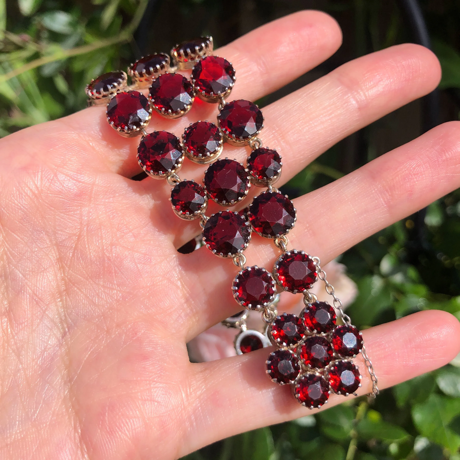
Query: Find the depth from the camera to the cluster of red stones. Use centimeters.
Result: 14.0
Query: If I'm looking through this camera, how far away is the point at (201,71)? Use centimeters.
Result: 15.8
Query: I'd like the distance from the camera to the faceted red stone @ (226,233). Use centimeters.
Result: 14.4
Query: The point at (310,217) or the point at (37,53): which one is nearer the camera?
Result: point at (310,217)
